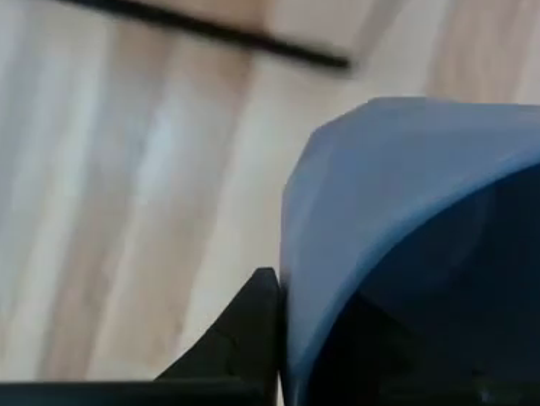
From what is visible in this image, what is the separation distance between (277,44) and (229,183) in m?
0.078

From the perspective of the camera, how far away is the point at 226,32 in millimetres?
249

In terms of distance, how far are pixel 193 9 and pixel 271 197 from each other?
109mm

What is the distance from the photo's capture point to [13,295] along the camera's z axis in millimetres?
250

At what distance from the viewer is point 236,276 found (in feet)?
0.827

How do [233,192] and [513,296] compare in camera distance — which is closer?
[513,296]

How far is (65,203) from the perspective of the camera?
250 mm

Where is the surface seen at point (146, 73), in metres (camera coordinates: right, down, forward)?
(-0.066, -0.070, 0.249)

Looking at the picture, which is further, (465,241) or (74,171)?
(74,171)

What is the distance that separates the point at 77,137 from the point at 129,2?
0.078m

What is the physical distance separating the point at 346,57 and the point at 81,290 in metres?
0.190

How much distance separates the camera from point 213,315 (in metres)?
0.252

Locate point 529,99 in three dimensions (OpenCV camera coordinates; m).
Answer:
(0.135, -0.054, 0.251)

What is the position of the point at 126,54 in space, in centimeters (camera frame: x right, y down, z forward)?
(-7.7, -8.0, 24.8)

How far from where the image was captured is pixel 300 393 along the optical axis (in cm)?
7.2

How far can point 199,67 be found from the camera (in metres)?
0.249

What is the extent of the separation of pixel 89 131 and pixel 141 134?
29 mm

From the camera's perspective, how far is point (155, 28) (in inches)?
9.78

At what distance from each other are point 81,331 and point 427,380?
0.769 ft

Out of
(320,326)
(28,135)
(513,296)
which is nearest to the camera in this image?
(320,326)

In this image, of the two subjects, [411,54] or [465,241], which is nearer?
[465,241]

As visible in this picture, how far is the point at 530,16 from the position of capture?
251 mm

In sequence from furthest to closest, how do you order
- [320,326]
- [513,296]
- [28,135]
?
[28,135], [513,296], [320,326]
